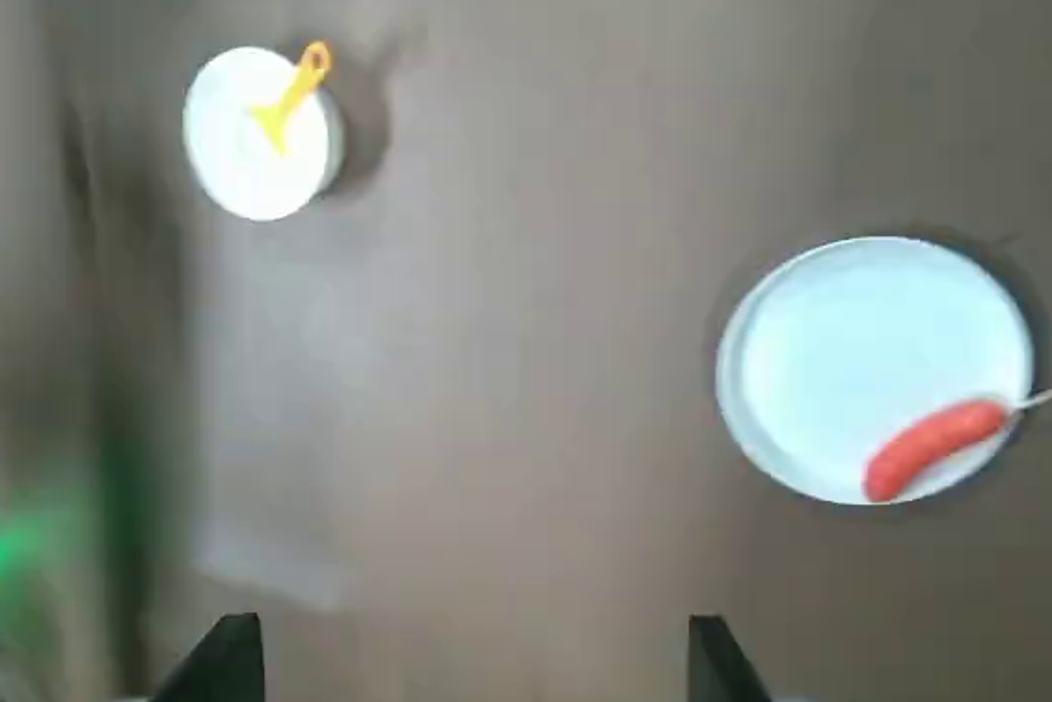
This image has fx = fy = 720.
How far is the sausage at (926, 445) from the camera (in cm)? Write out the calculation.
Actual span ≈ 9.4 cm
Opposite edges: (864, 485), (996, 402)
Span in the image = sqrt((996 - 864)^2 + (485 - 402)^2) = 156 px
Depth = focal length * actual span / span in the image = 720 * 9.4 / 156 = 43.4 cm
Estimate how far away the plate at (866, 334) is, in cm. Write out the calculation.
Actual span ≈ 18.6 cm
Opposite edges: (737, 443), (989, 273)
Span in the image = sqrt((989 - 737)^2 + (443 - 273)^2) = 304 px
Depth = focal length * actual span / span in the image = 720 * 18.6 / 304 = 44.1 cm
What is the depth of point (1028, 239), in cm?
43.3
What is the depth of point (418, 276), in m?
0.56
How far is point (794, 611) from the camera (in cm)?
55.1
